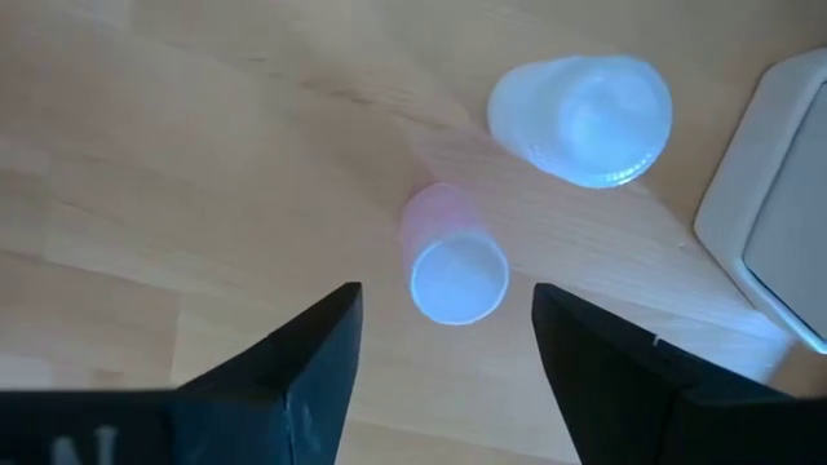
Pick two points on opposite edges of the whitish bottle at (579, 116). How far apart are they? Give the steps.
Actual size ≈ 3.2 cm
Opposite edges: (579, 56), (579, 185)
Size in pixels = 185 - 56 = 129 px
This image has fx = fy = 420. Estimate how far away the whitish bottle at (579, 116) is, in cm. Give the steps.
Distance from the camera = focal length · actual size / size in pixels = 420 · 3.2 / 129 = 10.4 cm
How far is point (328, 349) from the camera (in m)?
0.074
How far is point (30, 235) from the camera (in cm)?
16.6
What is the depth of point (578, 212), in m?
0.174
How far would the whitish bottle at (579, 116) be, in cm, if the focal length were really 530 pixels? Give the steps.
Distance from the camera = focal length · actual size / size in pixels = 530 · 3.2 / 129 = 13.1 cm
